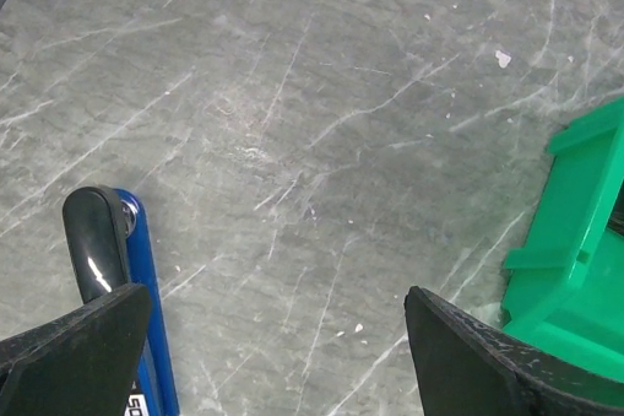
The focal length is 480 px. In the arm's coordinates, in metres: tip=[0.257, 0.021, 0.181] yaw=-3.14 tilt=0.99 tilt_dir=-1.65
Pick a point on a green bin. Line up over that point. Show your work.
Green bin: at (597, 291)
Spot straight below the gripper: (270, 297)
Error right in the image ≈ 0.233 m
Error up in the image ≈ 0.005 m
Image right, in the arm's axes = (cos(yaw), sin(yaw)) = (cos(-3.14), sin(-3.14)) = (-1.000, -0.002)
Image up, in the arm's axes = (-sin(yaw), cos(yaw)) = (0.002, -1.000)
Move = error right × image right + error up × image up = 0.233 × (-1.000, -0.002) + 0.005 × (0.002, -1.000) = (-0.233, -0.005) m
New position = tip + move = (0.257, 0.021) + (-0.233, -0.005) = (0.024, 0.016) m
Length of the move = √((-0.233)² + (-0.005)²) = 0.233 m
Lined up before moving (within 0.02 m)? 0.233 ≥ 0.02, so no
